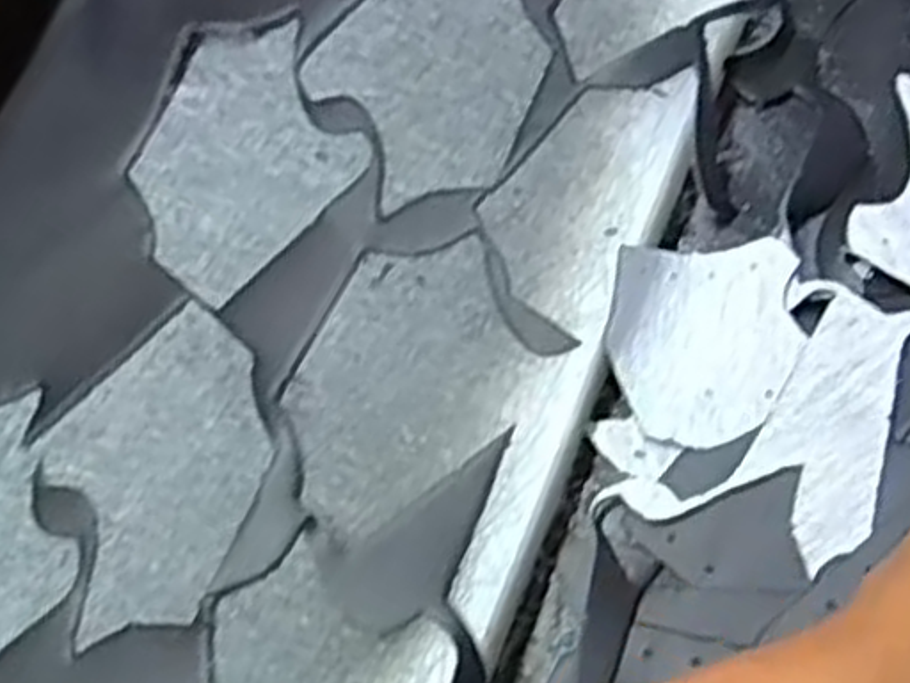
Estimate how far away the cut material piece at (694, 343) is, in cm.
52.5
